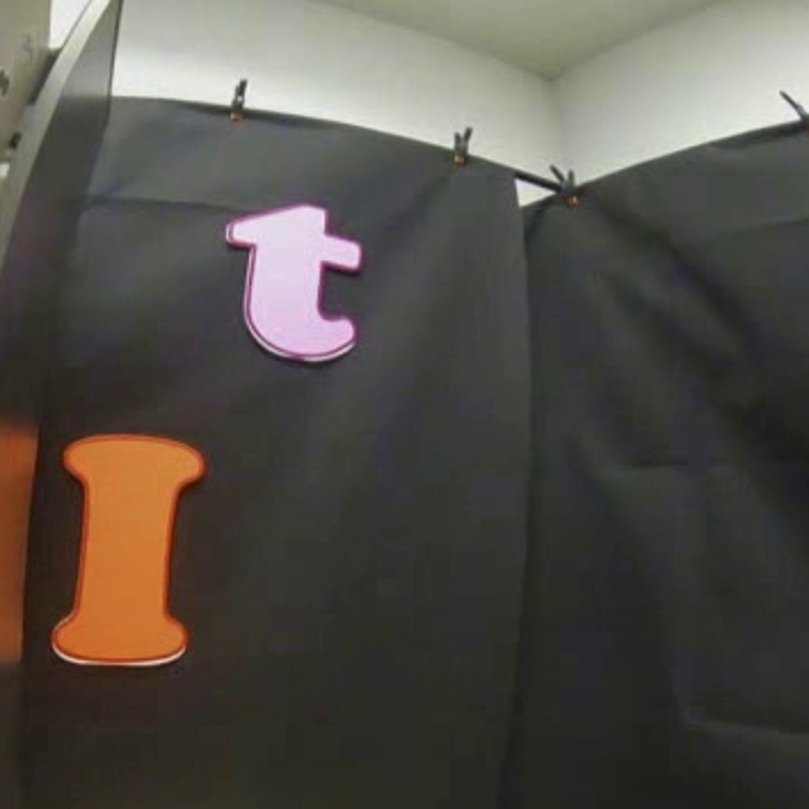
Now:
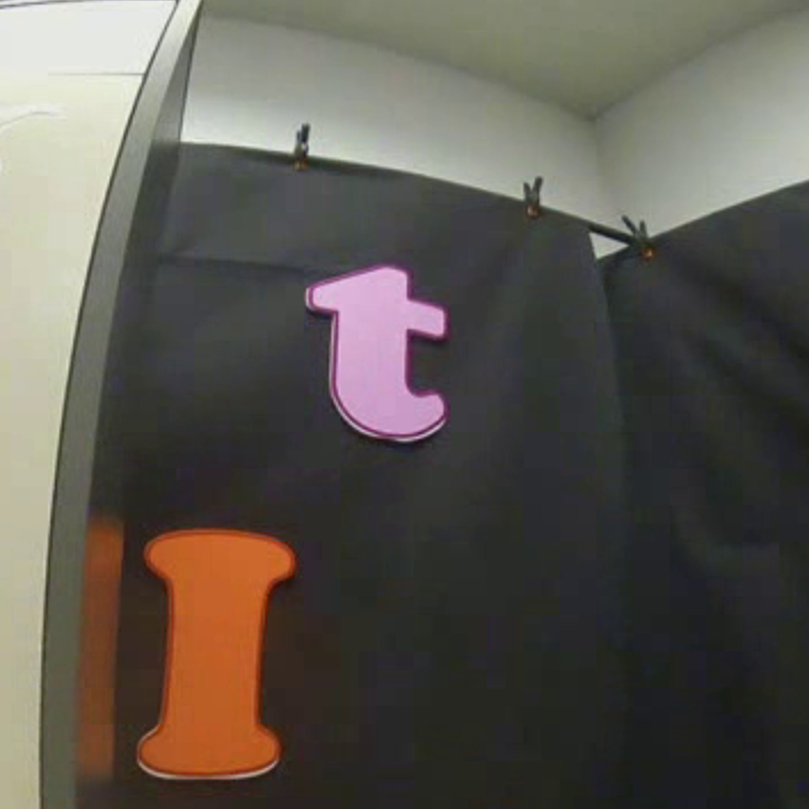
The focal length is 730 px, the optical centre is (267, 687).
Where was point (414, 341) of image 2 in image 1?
[328, 272]
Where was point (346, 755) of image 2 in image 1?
[249, 647]
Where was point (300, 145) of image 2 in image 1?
[237, 98]
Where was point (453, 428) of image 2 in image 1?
[362, 350]
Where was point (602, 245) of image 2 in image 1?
[527, 191]
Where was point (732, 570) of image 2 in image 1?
[632, 492]
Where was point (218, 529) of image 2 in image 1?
[133, 435]
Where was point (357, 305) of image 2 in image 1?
[274, 239]
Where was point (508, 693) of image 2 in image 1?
[406, 601]
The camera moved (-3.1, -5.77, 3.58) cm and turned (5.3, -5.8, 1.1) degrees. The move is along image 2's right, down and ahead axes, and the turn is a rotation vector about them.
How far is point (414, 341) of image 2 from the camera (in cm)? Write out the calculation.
Match in image 1: (328, 272)
Lens distortion: too large to triangulate
Depth ≈ 90.5 cm
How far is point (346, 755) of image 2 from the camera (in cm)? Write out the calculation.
Match in image 1: (249, 647)
Lens distortion: too large to triangulate
Depth ≈ 92.1 cm
